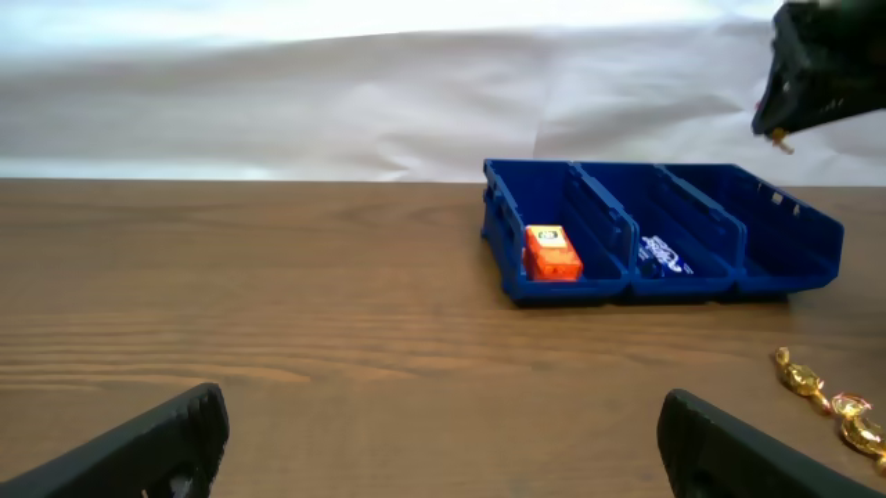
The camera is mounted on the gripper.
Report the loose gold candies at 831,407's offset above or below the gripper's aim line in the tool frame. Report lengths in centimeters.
The gripper's vertical error to the loose gold candies at 831,407, expressed in its own frame, is 16.7 centimeters down.

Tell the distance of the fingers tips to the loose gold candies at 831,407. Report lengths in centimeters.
The straight-line distance between the gripper tips and the loose gold candies at 831,407 is 36.7 centimeters.

